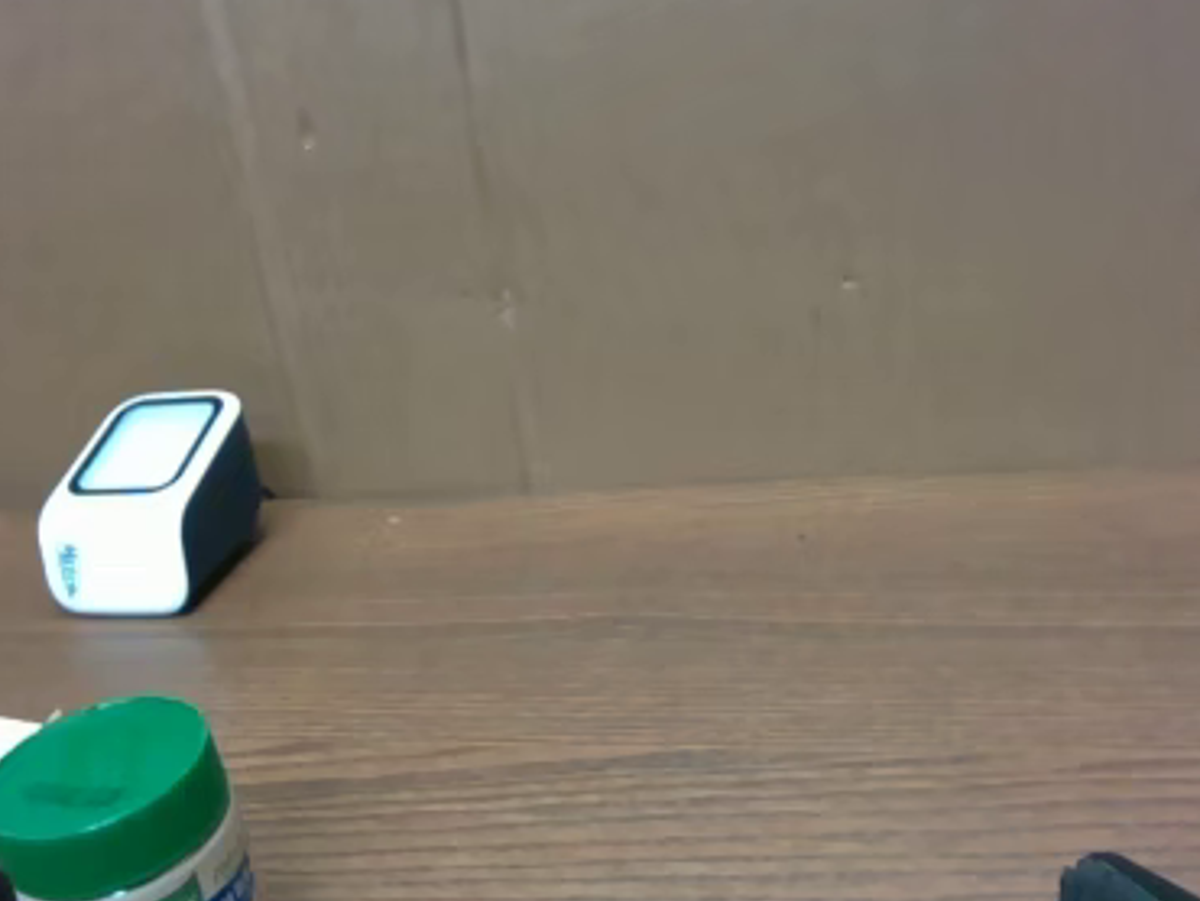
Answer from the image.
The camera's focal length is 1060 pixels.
Jaw opening for the white barcode scanner at column 147, row 526? Maybe 115 mm.
Please give distance of the white barcode scanner at column 147, row 526 from the green-lidded jar at column 102, row 802. Somewhere around 290 mm.
Between the green-lidded jar at column 102, row 802 and the white barcode scanner at column 147, row 526, which is nearer the lens? The green-lidded jar sits closer.
